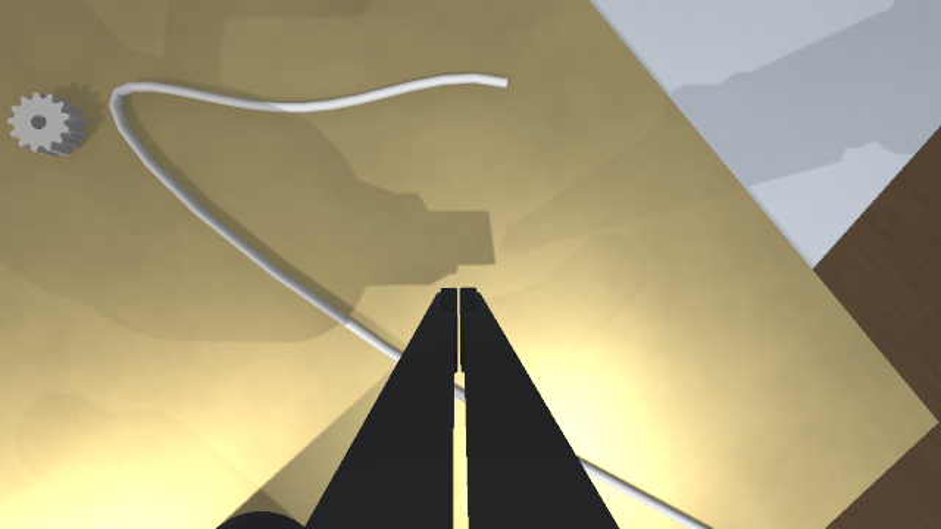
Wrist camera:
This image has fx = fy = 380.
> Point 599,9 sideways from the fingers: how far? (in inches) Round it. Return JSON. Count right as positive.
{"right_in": 3}
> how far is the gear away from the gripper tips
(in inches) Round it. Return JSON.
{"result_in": 7}
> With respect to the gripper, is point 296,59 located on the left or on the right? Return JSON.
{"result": "left"}
